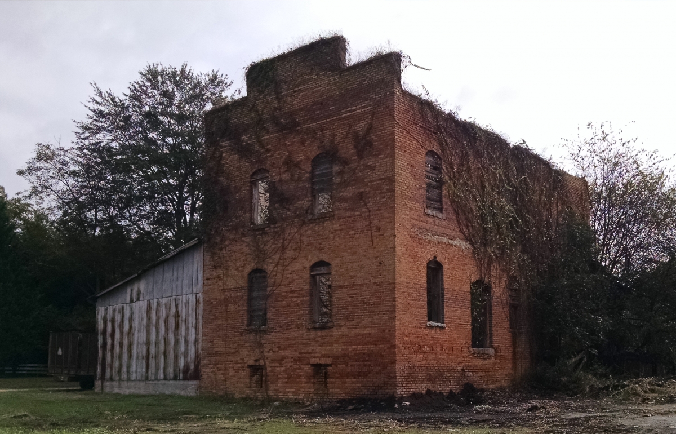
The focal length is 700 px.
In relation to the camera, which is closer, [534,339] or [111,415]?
[111,415]

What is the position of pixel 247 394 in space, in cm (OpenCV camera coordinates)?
(-248, 485, 1906)

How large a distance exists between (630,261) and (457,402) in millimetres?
10078

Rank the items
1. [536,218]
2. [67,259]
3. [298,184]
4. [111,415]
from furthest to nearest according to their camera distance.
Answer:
1. [67,259]
2. [536,218]
3. [298,184]
4. [111,415]

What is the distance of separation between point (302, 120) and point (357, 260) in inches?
174

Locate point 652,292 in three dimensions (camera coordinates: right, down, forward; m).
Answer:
(10.22, 2.44, 22.67)

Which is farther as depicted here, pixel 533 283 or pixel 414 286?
pixel 533 283

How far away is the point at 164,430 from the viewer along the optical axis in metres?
13.0

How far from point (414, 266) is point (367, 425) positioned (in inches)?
201

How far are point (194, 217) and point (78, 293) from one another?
32.9 feet

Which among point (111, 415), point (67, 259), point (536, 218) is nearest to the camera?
point (111, 415)

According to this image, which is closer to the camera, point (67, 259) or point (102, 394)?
point (102, 394)

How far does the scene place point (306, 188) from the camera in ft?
61.8

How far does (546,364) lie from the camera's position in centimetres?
2144

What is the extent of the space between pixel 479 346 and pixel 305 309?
5.39 metres

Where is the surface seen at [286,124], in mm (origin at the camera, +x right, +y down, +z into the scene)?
(-1447, -2586, 19594)

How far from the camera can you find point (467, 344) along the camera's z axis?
18.9 metres

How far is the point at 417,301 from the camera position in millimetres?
17359

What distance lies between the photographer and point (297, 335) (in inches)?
720

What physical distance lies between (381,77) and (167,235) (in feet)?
69.3

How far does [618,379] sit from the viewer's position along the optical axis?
815 inches

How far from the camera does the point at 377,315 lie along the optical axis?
663 inches

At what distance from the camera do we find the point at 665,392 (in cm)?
1816
